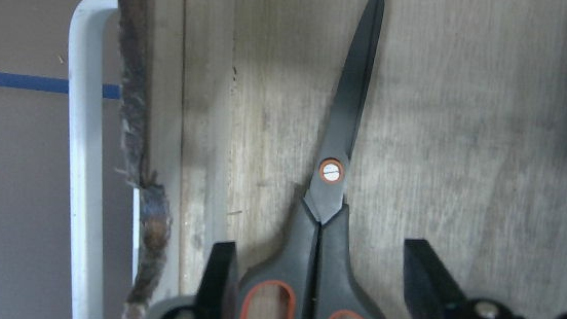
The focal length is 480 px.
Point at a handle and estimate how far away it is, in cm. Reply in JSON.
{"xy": [287, 271], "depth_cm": 21.6}
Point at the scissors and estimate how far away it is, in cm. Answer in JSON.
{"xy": [312, 270], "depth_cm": 21.7}
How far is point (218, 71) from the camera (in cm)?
19.1
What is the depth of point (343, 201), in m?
0.214
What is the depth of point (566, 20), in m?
0.193
